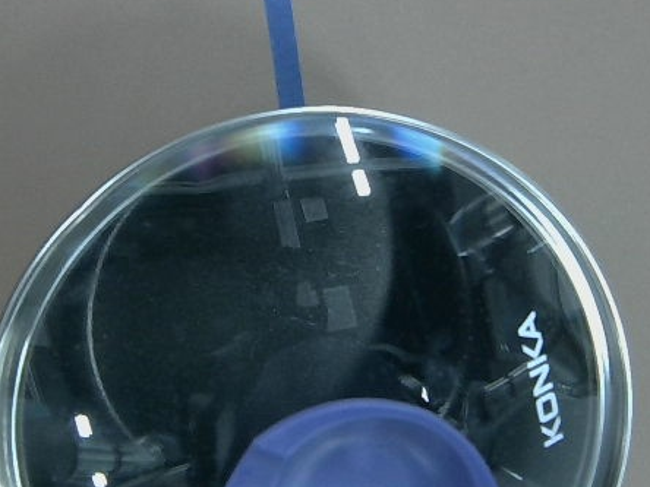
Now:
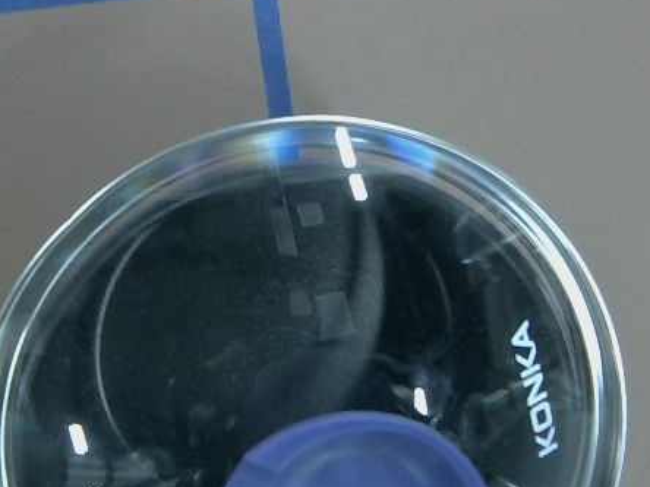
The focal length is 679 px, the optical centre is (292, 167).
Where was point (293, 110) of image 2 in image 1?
[302, 67]
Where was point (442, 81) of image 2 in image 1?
[462, 36]
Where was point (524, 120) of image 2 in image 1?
[551, 80]
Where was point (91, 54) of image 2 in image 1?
[84, 7]
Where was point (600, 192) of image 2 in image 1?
[633, 158]
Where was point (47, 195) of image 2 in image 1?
[38, 158]
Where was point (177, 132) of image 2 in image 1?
[176, 91]
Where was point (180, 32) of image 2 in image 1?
out of view
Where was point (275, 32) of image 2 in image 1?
out of view
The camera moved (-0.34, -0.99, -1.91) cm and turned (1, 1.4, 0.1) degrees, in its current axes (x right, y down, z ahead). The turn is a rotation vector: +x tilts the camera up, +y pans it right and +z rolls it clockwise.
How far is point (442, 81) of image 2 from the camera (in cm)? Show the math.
In image 1: (462, 36)
Lens distortion: small
Without the rotation = (462, 36) rotated by (-1, -1.4, -0.1) degrees = (444, 49)
Shift in y = 49 - 81 = -32 px
Pixels from centre = 49 - 167 = -118 px
Depth = (focal length * move down - pixels from centre * move ahead) / shift = (679 * (-0.99) - (-118) * (-1.91)) / (-32) = (-672.21 - 225.38) / (-32) = -897.59 / (-32) = 28.0 cm
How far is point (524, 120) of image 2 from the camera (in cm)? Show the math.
In image 1: (551, 80)
Lens distortion: small
Without the rotation = (551, 80) rotated by (-1, -1.4, -0.1) degrees = (532, 92)
Shift in y = 92 - 120 = -28 px
Pixels from centre = 92 - 167 = -75 px
Depth = (focal length * move down - pixels from centre * move ahead) / shift = (679 * (-0.99) - (-75) * (-1.91)) / (-28) = (-672.21 - 143.25) / (-28) = -815.46 / (-28) = 29.1 cm
